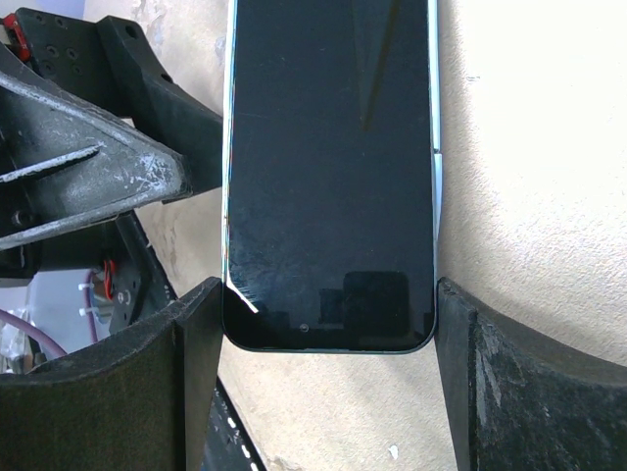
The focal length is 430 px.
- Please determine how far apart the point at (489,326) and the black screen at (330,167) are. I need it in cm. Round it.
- That's roughly 7 centimetres.
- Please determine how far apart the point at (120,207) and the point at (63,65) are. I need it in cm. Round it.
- That's roughly 10 centimetres.
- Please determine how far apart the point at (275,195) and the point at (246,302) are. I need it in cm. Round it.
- That's roughly 4 centimetres.
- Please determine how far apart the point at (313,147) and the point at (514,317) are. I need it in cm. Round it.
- That's roughly 9 centimetres.
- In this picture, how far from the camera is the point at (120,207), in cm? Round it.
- It's about 16 centimetres away.
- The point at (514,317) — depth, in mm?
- Its depth is about 138 millimetres.
